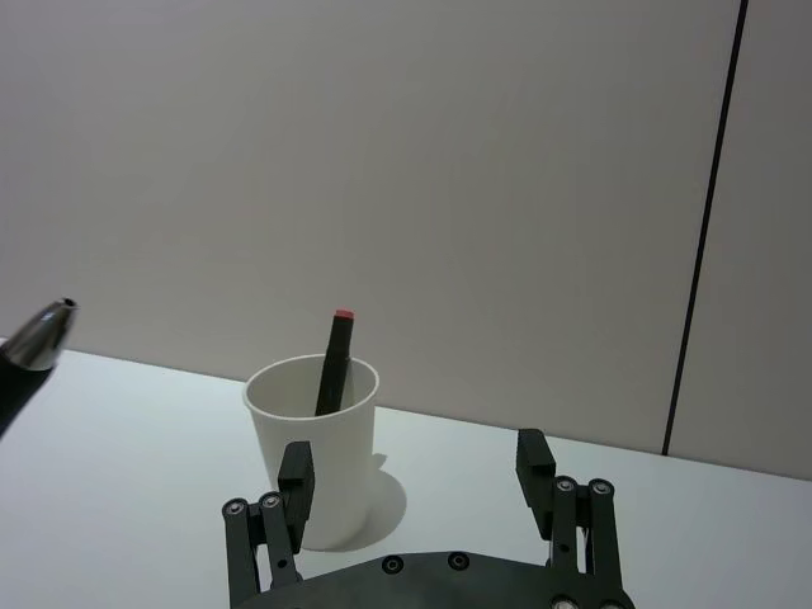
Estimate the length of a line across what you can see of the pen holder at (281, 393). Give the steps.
True size ≈ 12.8 cm
Edge pixels: (300, 357), (357, 531)
Size in the image = √((357 − 300)² + (531 − 357)²) = 183 px
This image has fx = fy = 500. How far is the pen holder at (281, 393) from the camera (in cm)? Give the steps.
Distance from the camera = focal length × true size / size in the image = 500 × 12.8 / 183 = 35.0 cm
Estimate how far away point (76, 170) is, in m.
0.543
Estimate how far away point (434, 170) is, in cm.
40.8
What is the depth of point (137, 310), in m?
0.593
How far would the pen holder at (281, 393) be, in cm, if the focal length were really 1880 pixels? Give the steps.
Distance from the camera = focal length × true size / size in the image = 1880 × 12.8 / 183 = 131.5 cm
